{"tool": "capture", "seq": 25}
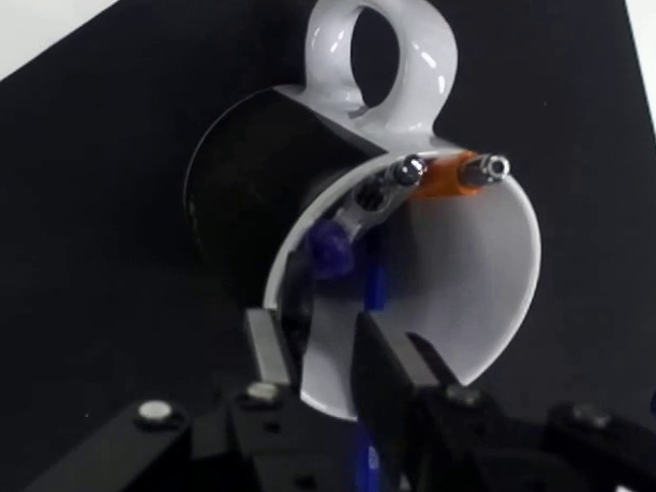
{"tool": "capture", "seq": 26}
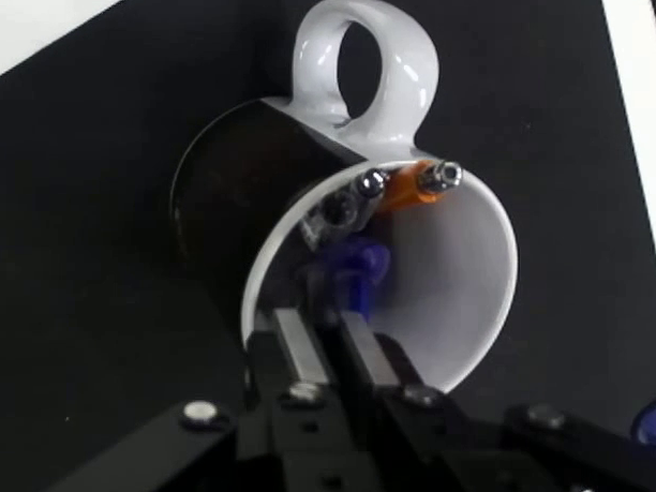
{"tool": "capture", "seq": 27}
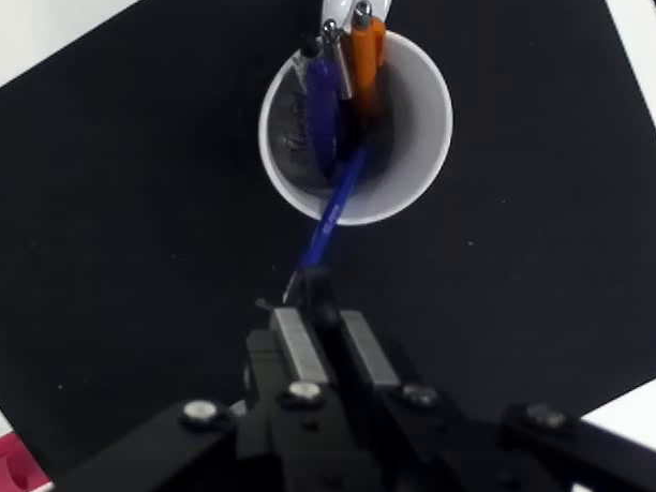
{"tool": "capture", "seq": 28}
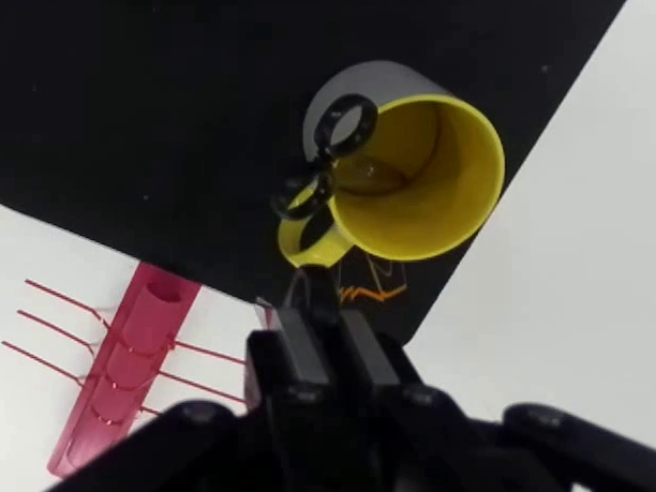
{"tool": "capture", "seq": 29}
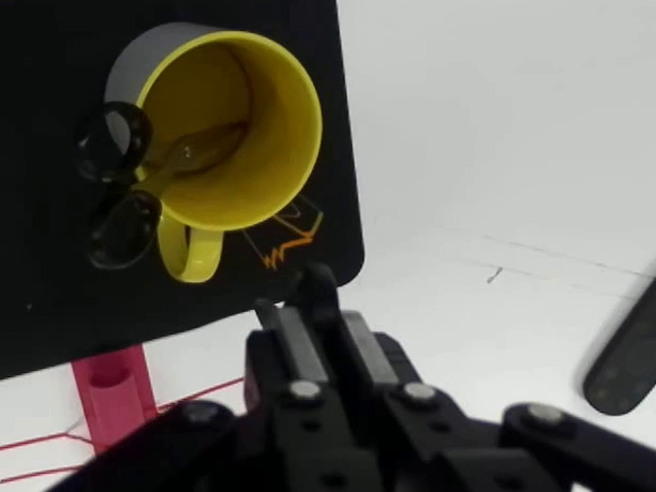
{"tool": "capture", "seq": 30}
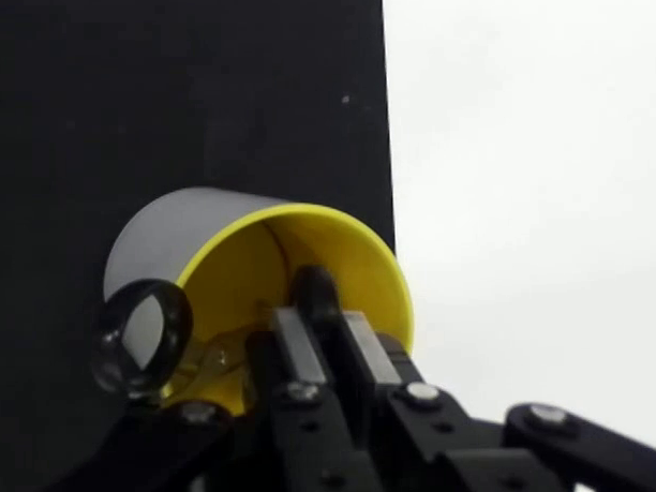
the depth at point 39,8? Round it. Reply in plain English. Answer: Point 39,8 sits about 26 centimetres away.
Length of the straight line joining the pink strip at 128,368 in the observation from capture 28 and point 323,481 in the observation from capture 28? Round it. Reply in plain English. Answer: I get 40 centimetres.
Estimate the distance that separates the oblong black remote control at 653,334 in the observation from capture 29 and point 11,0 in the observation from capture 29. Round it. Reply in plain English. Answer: approx 46 centimetres
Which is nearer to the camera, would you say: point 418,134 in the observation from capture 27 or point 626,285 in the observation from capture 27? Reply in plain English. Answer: Point 418,134 in the observation from capture 27 is closer.
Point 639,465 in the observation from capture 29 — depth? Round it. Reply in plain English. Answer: Roughly 12 centimetres from the viewpoint.
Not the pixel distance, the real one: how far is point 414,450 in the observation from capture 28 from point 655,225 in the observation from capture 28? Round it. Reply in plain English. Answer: It comes to 43 centimetres.
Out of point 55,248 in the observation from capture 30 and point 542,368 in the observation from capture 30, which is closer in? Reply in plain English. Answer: Point 55,248 in the observation from capture 30 is closest.
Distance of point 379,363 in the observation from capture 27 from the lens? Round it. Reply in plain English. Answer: Its depth is about 14 centimetres.
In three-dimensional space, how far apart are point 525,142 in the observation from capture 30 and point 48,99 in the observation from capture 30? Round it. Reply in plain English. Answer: Approximately 21 centimetres.
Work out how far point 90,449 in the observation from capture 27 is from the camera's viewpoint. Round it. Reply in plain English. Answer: 45 centimetres, roughly.
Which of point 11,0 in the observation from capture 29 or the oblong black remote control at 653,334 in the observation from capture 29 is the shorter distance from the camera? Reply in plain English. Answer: The nearer one is point 11,0 in the observation from capture 29.
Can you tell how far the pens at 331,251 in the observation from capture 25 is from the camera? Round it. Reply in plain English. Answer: Roughly 19 centimetres.
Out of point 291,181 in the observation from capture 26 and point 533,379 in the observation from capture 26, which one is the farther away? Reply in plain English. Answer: I'd go with point 533,379 in the observation from capture 26.
